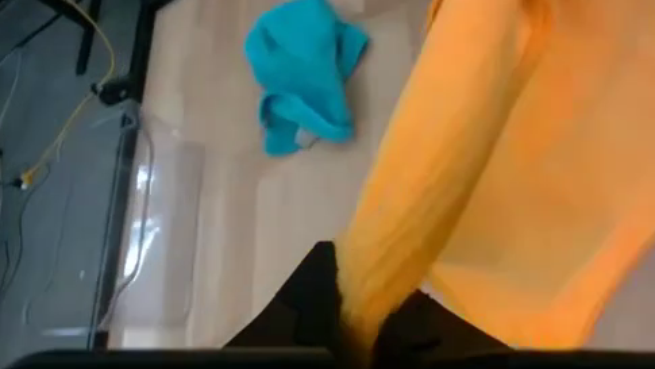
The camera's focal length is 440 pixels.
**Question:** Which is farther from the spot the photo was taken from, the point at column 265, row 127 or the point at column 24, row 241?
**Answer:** The point at column 24, row 241

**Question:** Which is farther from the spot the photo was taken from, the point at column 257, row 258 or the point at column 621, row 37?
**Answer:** The point at column 257, row 258

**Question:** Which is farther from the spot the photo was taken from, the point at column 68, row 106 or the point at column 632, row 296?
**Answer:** The point at column 68, row 106

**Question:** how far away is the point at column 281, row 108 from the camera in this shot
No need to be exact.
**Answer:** ~46 cm

